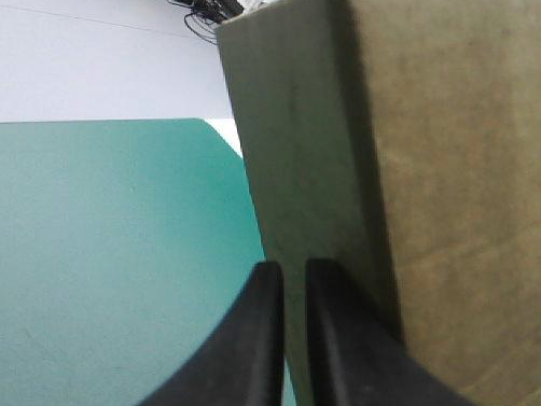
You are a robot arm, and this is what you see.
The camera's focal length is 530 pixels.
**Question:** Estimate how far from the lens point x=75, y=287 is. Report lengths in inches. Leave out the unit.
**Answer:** 21.9

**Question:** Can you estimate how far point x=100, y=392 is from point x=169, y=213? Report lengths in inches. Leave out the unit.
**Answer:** 11.4

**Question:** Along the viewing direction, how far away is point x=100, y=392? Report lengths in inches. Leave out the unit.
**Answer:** 19.4

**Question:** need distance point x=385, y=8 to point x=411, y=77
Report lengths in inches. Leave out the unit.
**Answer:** 0.5

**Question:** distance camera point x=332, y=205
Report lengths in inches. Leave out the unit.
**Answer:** 4.1

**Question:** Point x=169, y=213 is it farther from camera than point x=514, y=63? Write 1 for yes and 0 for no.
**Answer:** 1

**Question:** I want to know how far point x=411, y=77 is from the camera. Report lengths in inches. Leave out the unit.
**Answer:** 3.4

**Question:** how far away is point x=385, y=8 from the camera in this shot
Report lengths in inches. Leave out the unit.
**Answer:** 3.2

